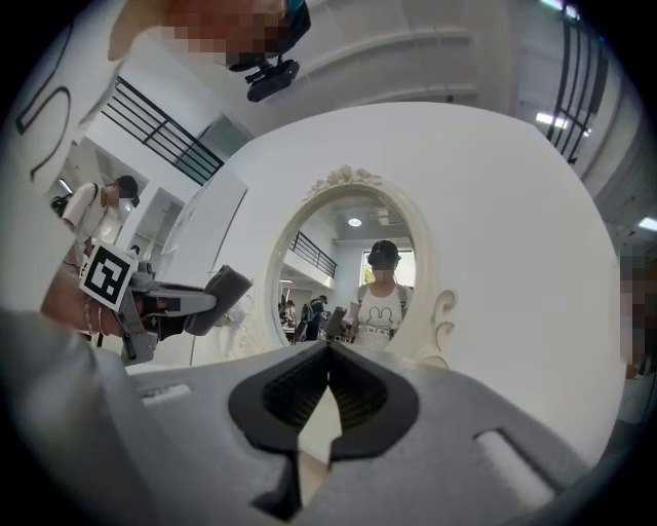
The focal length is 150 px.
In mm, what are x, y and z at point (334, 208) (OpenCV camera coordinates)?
(18, -217, 579)

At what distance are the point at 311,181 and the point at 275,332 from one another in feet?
2.151

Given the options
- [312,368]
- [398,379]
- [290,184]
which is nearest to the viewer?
[398,379]

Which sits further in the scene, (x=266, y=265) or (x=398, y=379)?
(x=266, y=265)

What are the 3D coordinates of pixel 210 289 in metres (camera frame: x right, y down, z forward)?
(-0.186, 0.039, 0.207)

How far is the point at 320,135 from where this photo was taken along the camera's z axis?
88.4cm

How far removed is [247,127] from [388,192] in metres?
5.008

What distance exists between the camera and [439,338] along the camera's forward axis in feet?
0.823

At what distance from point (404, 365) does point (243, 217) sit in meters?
1.071

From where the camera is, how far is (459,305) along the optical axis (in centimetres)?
28.1

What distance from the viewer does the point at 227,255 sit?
2.674ft

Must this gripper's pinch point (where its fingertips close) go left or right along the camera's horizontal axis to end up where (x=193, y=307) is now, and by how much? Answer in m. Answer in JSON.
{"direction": "left", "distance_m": 0.185}

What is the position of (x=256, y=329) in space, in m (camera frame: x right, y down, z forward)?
(-0.244, 0.217, 0.466)

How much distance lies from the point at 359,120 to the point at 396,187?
29.27 inches

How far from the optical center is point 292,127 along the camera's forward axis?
1335 mm

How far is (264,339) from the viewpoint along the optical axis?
1.421ft

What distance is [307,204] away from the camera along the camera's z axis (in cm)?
57.8

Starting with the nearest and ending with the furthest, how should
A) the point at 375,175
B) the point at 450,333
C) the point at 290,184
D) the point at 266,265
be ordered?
the point at 450,333, the point at 375,175, the point at 266,265, the point at 290,184

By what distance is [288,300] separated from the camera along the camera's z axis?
51.3 cm

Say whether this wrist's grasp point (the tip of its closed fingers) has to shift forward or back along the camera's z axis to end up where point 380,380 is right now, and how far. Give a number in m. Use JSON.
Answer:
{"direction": "back", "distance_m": 0.048}

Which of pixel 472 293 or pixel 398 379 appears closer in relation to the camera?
pixel 398 379

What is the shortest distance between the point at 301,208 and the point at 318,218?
79mm

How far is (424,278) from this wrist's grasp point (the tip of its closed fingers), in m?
0.284

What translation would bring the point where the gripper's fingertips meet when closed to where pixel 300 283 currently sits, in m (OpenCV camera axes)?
(-0.094, 0.012, 0.419)

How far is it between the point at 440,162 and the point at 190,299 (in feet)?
2.442

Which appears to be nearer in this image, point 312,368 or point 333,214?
point 312,368

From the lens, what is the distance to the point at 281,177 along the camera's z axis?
2.804 feet
